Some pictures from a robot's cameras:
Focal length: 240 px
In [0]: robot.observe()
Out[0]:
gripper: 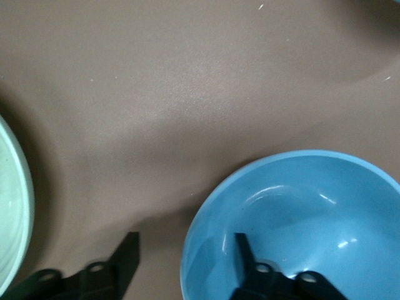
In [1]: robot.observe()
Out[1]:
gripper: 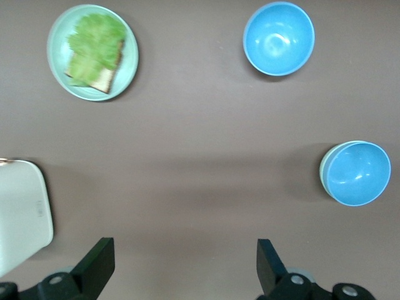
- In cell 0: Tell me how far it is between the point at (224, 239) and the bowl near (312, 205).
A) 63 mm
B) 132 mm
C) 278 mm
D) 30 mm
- A)
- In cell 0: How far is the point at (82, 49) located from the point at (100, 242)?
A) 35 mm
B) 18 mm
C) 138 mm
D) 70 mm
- C)
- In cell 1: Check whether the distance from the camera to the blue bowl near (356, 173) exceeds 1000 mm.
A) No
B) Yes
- A)
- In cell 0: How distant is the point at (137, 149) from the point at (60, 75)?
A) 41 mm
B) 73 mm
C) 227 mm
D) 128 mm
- B)
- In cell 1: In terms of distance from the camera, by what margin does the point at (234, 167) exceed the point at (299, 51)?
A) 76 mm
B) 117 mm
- A)
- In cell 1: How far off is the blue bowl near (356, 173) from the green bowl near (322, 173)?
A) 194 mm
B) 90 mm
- B)
